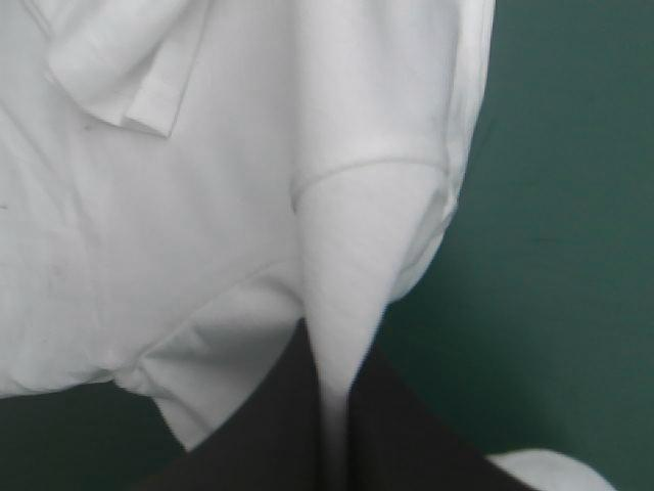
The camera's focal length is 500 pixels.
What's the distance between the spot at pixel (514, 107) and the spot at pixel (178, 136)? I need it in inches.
approx 5.3 inches
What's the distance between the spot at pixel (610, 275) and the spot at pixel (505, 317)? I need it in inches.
approx 1.6 inches
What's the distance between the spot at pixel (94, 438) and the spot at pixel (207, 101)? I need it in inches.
approx 5.9 inches
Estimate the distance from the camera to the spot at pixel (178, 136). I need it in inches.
Looks like 8.2 inches.
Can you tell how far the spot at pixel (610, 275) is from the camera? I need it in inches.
Around 7.5 inches.
